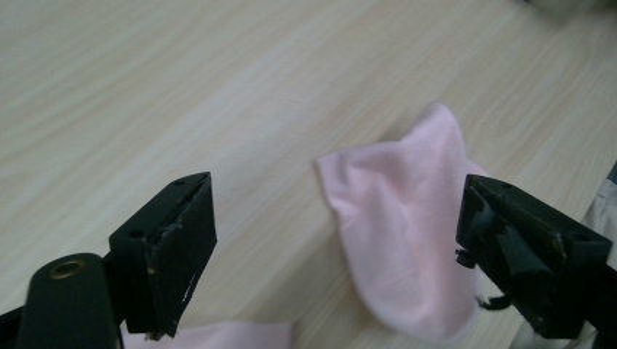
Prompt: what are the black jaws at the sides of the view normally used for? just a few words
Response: gripping and picking up objects

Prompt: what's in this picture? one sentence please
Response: a black gripper is over a light wood-look surface with a crumpled pink cloth on it, and there's a bit more pink fabric at the bottom edge.

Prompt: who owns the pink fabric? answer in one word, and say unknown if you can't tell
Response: unknown

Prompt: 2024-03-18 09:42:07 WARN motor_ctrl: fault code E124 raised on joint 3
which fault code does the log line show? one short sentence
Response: the log line shows fault code E124.

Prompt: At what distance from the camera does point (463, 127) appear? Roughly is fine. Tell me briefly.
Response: Measured from the camera, point (463, 127) is 20 cm away.

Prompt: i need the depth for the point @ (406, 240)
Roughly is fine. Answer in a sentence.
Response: The range from the camera to the point @ (406, 240) is 17 cm.

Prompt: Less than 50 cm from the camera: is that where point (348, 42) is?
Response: yes

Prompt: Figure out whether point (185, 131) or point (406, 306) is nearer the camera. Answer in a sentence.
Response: When point (406, 306) and point (185, 131) are compared by distance to the camera, the closer is point (406, 306).

